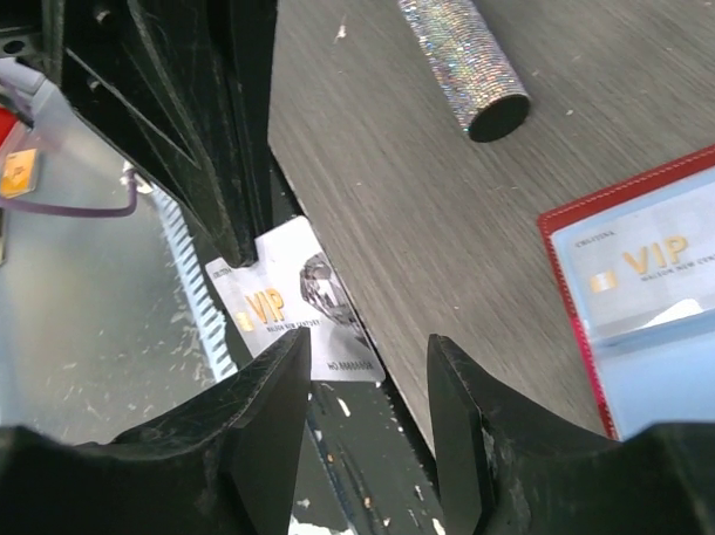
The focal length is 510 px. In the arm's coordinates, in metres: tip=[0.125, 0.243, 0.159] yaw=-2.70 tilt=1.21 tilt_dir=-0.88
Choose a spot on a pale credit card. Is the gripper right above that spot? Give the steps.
Pale credit card: at (701, 252)
Where the gripper would land: (520, 374)
Offset right in the picture: about 0.089 m
Offset up in the picture: about 0.050 m
Picture right, in the arm's axes = (cos(yaw), sin(yaw)) = (cos(-2.70), sin(-2.70)) = (-0.904, -0.427)
Picture up, in the arm's axes = (-sin(yaw), cos(yaw)) = (0.427, -0.904)
Move = offset right * picture right + offset up * picture up = 0.089 * (-0.904, -0.427) + 0.050 * (0.427, -0.904) = (-0.059, -0.083) m
Target = tip + move = (0.125, 0.243) + (-0.059, -0.083) = (0.066, 0.160) m
Length of the move = sqrt((-0.059)^2 + (-0.083)^2) = 0.102 m
Lined up (within 0.02 m)? 0.102 >= 0.02, so no
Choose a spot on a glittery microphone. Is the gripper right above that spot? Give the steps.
Glittery microphone: at (476, 76)
Where the gripper would land: (520, 374)
Offset right in the picture: about 0.001 m
Offset up in the picture: about 0.154 m
Picture right, in the arm's axes = (cos(yaw), sin(yaw)) = (cos(-2.70), sin(-2.70)) = (-0.904, -0.427)
Picture up, in the arm's axes = (-sin(yaw), cos(yaw)) = (0.427, -0.904)
Move = offset right * picture right + offset up * picture up = 0.001 * (-0.904, -0.427) + 0.154 * (0.427, -0.904) = (0.065, -0.140) m
Target = tip + move = (0.125, 0.243) + (0.065, -0.140) = (0.190, 0.103) m
Length of the move = sqrt(0.065^2 + (-0.140)^2) = 0.154 m
Lined up (within 0.02 m)? 0.154 >= 0.02, so no
